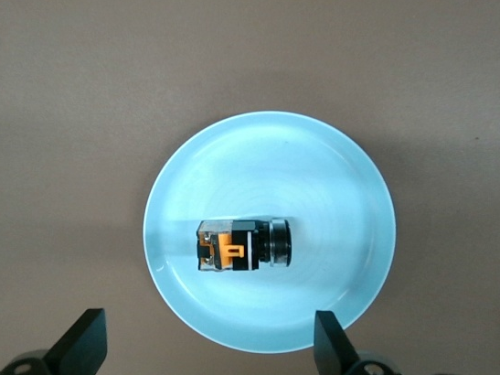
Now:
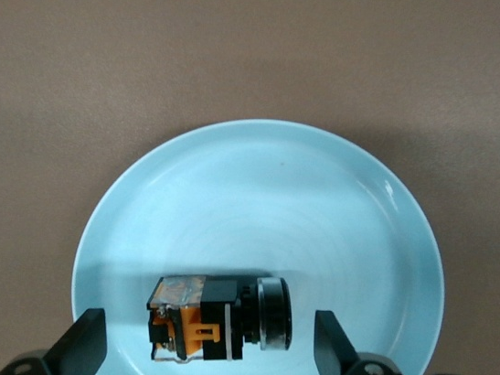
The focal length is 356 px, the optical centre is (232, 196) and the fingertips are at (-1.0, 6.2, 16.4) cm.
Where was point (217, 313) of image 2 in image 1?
[243, 237]
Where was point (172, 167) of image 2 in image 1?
[211, 144]
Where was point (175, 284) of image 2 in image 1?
[213, 223]
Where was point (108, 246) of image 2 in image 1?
[167, 199]
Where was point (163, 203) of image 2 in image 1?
[204, 169]
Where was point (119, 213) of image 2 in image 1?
[174, 175]
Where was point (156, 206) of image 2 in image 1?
[199, 171]
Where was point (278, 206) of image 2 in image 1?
[283, 172]
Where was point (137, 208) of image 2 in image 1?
[187, 172]
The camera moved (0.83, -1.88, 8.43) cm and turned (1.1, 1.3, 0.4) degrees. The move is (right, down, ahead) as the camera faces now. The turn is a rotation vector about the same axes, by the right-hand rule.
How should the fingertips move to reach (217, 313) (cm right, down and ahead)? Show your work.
In image 1: (243, 237)
Lens distortion: small
Without the rotation = (243, 237) rotated by (-1.1, -1.3, -0.4) degrees = (235, 244)
Parallax in y = 244 - 313 = -69 px
Pixels from centre = 244 - 196 = 48 px
Depth = (focal length × move down - pixels from centre × move ahead) / parallax = (356 × (-1.88) - 48 × 8.43) / (-69) = (-669.28 - 404.64) / (-69) = -1073.92 / (-69) = 15.6 cm
Right of the camera = (x - centre x) × depth / focal length = (217 - 232) × 15.6 / 356 = -0.7 cm
Down from the camera = (y - centre y) × depth / focal length = (313 - 196) × 15.6 / 356 = 5.1 cm
From the fingertips = (right, down, depth) - fingertips = (-0.7, 5.1, 15.6) - (-1.0, 6.2, 16.4) = (0.3, -1.1, -0.8) cm
Would the fingertips close on that exact spot? maybe
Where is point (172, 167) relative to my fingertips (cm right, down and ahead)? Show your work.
In image 1: (211, 144)
Lens distortion: small
Without the rotation = (211, 144) rotated by (-1.1, -1.3, -0.4) degrees = (203, 151)
Parallax in x = 203 - 172 = 31 px
Pixels from centre = 203 - 232 = -29 px
Depth = (focal length × move right - pixels from centre × move ahead) / parallax = (356 × 0.83 - (-29) × 8.43) / 31 = (295.48 - (-244.47)) / 31 = 539.95 / 31 = 17.4 cm
Right of the camera = (x - centre x) × depth / focal length = (172 - 232) × 17.4 / 356 = -2.9 cm
Down from the camera = (y - centre y) × depth / focal length = (167 - 196) × 17.4 / 356 = -1.4 cm
From the fingertips = (right, down, depth) - fingertips = (-2.9, -1.4, 17.4) - (-1.0, 6.2, 16.4) = (-1.9, -7.6, 1.0) cm
Would the fingertips close on that exact spot? no
